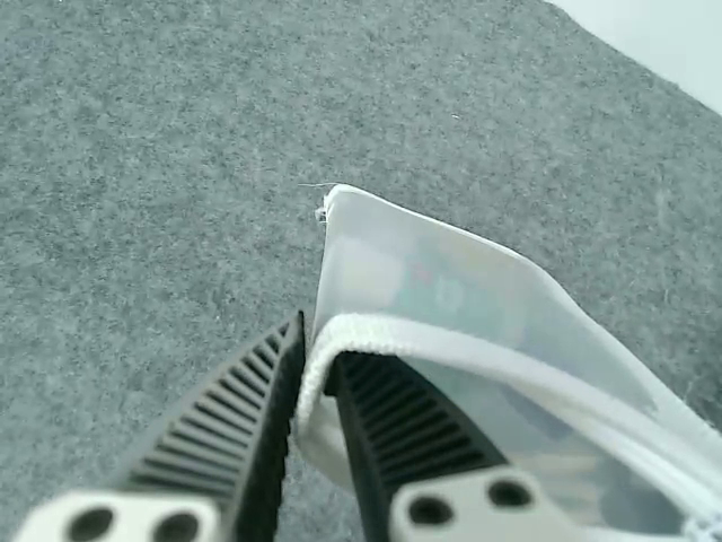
[INFO] point x=666, y=36 or point x=156, y=508 in front: Point x=156, y=508
[INFO] point x=156, y=508 → point x=227, y=247 length: 25.6 cm
[INFO] true distance point x=325, y=192 to point x=106, y=96: 15.9 cm
[INFO] distance from camera to point x=106, y=96: 34.2 cm
[INFO] point-to-point distance point x=141, y=494–point x=619, y=43: 52.7 cm
[INFO] point x=227, y=247 camera range: 31.7 cm
[INFO] camera proximity point x=325, y=192 vs point x=619, y=43: Point x=325, y=192
